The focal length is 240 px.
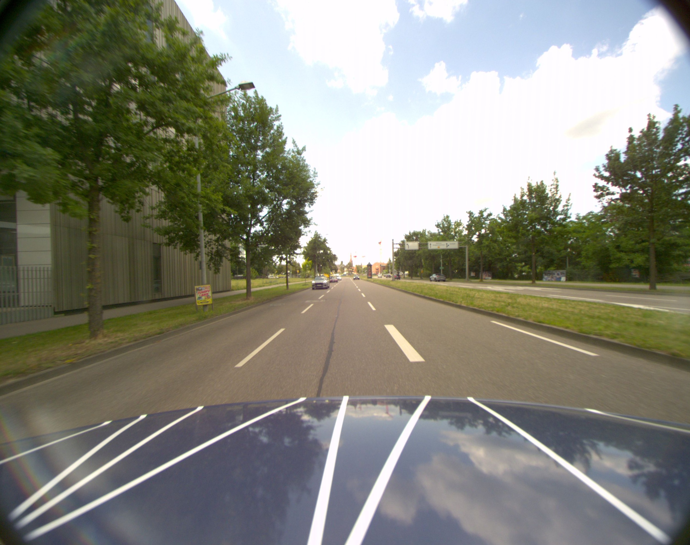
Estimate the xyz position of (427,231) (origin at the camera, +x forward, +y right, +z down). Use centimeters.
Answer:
(5674, 1897, -1031)

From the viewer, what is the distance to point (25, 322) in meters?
9.87

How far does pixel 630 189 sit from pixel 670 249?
13.9 meters

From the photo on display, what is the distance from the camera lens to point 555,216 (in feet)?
74.3

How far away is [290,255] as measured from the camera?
2581cm

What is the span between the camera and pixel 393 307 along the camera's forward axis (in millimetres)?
10641

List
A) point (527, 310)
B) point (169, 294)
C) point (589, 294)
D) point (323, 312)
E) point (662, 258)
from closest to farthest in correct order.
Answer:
1. point (527, 310)
2. point (323, 312)
3. point (589, 294)
4. point (169, 294)
5. point (662, 258)

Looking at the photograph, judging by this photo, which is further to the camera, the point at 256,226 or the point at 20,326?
the point at 256,226

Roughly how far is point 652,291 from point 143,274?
103ft

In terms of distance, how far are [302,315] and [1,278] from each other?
11401 millimetres

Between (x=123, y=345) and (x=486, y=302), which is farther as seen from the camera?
(x=486, y=302)

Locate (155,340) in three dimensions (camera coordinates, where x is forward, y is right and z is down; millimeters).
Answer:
(6380, -5024, 1727)

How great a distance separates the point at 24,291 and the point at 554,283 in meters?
35.6

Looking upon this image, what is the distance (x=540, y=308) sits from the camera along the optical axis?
780 cm

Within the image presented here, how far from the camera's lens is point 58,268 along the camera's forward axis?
1107 cm

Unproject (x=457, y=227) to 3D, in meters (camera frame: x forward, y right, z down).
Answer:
(44.03, 20.18, -8.65)

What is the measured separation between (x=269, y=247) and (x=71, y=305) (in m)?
11.8

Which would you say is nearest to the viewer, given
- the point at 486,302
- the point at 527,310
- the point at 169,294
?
the point at 527,310

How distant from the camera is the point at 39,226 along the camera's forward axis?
35.4 feet

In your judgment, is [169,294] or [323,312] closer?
[323,312]

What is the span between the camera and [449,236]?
44.2m

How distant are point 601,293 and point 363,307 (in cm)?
1553

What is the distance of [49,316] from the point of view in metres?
10.6
